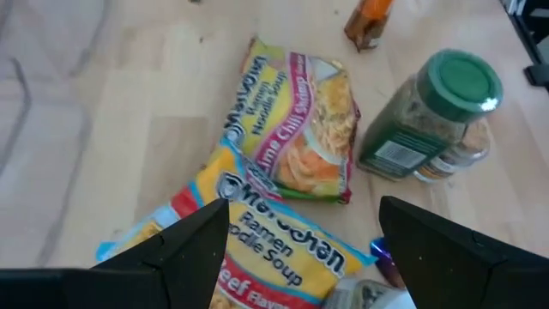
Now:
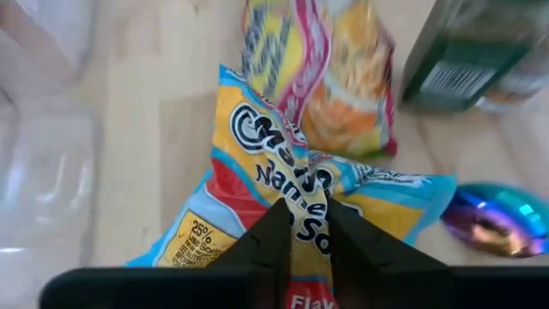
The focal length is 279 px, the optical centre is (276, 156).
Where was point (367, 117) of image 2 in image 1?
[332, 168]
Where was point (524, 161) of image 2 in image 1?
hidden
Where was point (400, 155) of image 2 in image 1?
[351, 203]
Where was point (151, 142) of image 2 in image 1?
[137, 149]
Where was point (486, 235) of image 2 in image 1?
hidden
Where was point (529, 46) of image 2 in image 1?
[449, 144]
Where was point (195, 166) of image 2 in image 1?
[176, 179]
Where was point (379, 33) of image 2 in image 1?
[351, 105]
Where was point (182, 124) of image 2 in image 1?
[170, 139]
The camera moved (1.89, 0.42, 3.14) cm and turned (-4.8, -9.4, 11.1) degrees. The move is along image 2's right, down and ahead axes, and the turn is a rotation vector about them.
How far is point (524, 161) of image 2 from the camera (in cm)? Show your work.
Match in image 1: hidden, so can't triangulate
Depth by eye ≈ 17.6 cm
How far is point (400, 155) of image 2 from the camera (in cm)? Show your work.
Match in image 1: (351, 203)
Lens distortion: small
With the camera's turn undone = (351, 203) rotated by (4.8, 9.4, -11.1) degrees = (408, 161)
Parallax in x = 408 - 400 = 8 px, too small to triangulate
Depth by eye ≈ 18.7 cm
